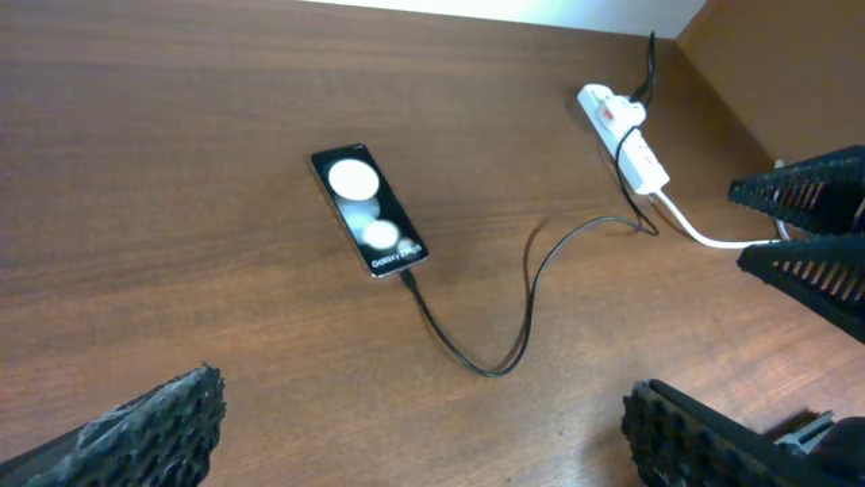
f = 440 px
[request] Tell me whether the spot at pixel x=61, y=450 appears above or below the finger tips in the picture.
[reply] below
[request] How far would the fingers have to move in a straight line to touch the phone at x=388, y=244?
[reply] 37.6 cm
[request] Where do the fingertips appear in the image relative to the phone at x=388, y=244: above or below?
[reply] below
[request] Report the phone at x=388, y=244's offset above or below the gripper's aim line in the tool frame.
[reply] down 13.3 cm
